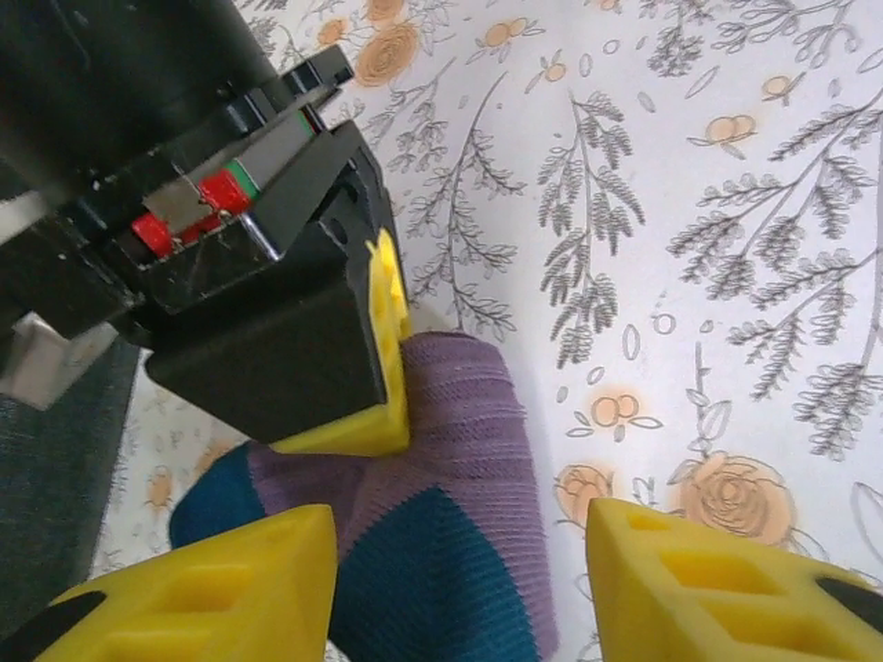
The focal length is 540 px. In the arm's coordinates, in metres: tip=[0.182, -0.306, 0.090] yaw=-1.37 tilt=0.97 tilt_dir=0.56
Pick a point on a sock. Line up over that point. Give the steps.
Sock: at (443, 578)
Going straight down, the gripper lands at: (543, 541)
Error right in the image ≈ -0.015 m
Error up in the image ≈ -0.008 m
Image right, in the arm's axes = (cos(yaw), sin(yaw)) = (cos(-1.37), sin(-1.37)) = (0.199, -0.980)
Image up, in the arm's axes = (-sin(yaw), cos(yaw)) = (0.980, 0.199)
Move = error right * image right + error up * image up = -0.015 * (0.199, -0.980) + (-0.008) * (0.980, 0.199) = (-0.011, 0.013) m
Goal = tip + move = (0.182, -0.306) + (-0.011, 0.013) = (0.171, -0.293) m
Length of the move = sqrt((-0.011)^2 + 0.013^2) = 0.017 m
Lined up already (within 0.02 m)? 0.017 < 0.02, so yes
